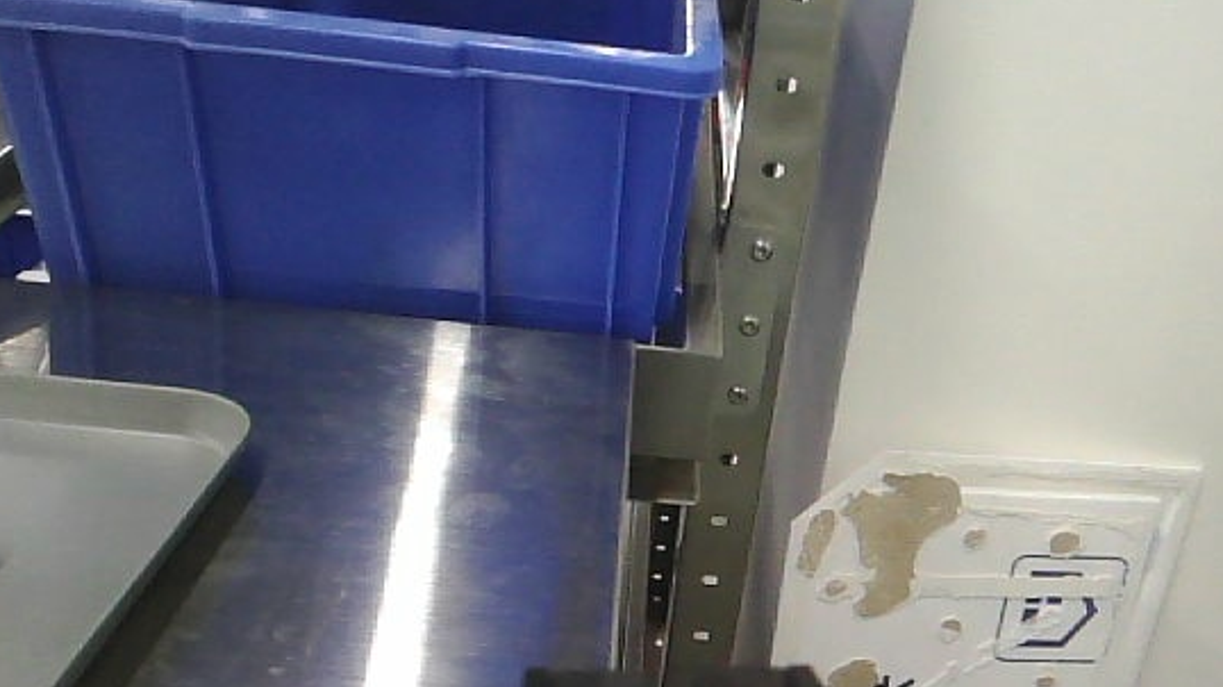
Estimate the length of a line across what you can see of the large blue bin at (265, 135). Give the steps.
Physical size ~ 31.3 cm
Edges: (14, 135), (694, 135)
Size in pixels = 694 - 14 = 680 px
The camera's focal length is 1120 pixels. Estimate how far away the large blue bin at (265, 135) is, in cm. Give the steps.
Depth = focal length * physical size / size in pixels = 1120 * 31.3 / 680 = 51.6 cm
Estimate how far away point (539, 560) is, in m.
0.383
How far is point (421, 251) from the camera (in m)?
0.548
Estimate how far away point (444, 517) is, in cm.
40.3
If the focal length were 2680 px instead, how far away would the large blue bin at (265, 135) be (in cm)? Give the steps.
Depth = focal length * physical size / size in pixels = 2680 * 31.3 / 680 = 123.4 cm
